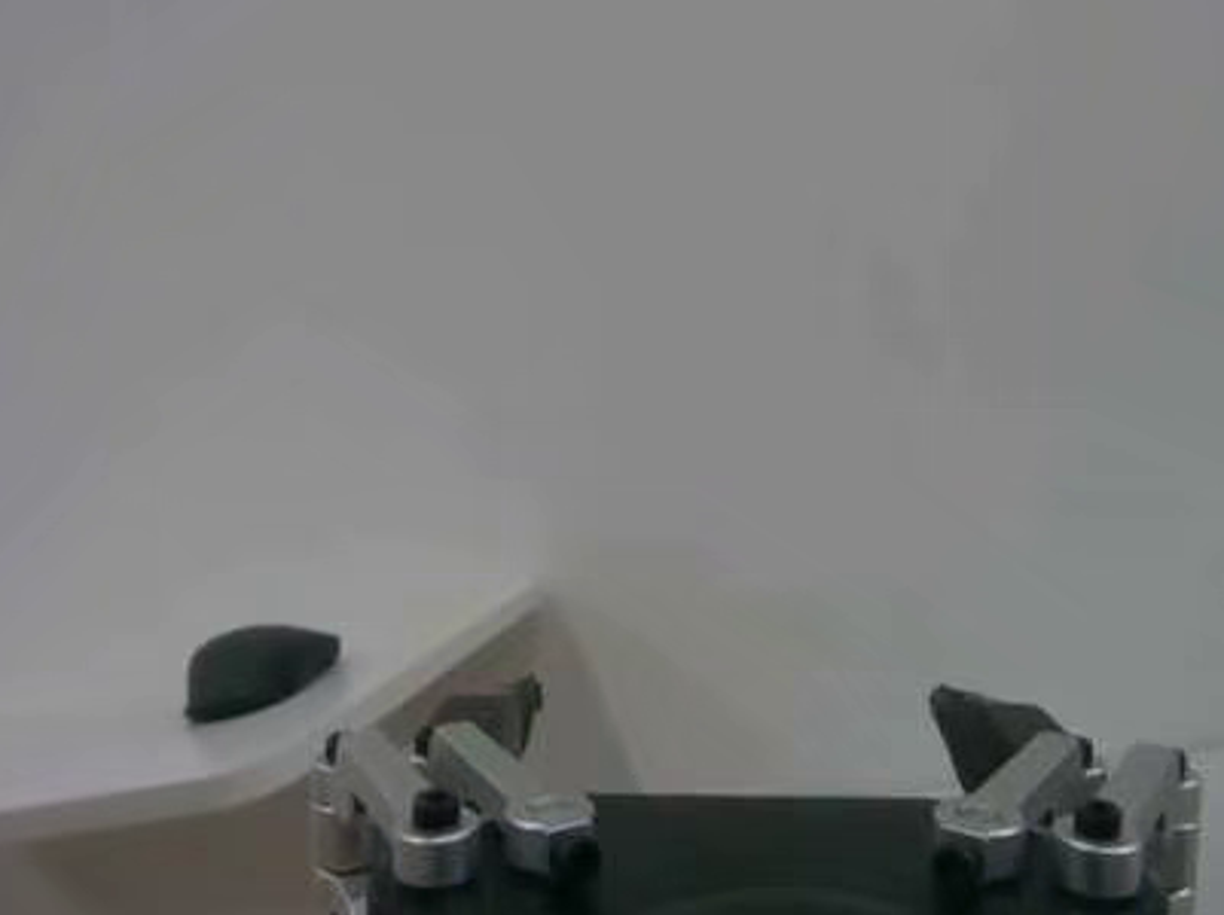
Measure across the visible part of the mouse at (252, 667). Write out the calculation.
True size ≈ 8.6 cm
Edges: (189, 689), (339, 639)
Size in the image = √((339 − 189)² + (689 − 639)²) = 158 px
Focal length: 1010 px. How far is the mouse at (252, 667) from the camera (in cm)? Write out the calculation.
Depth = focal length × true size ÷ size in the image = 1010 × 8.6 ÷ 158 = 55.0 cm
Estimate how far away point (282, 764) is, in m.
0.457
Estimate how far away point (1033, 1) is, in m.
0.627
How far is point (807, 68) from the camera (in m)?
0.657
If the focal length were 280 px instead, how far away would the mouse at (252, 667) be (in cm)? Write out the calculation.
Depth = focal length × true size ÷ size in the image = 280 × 8.6 ÷ 158 = 15.2 cm
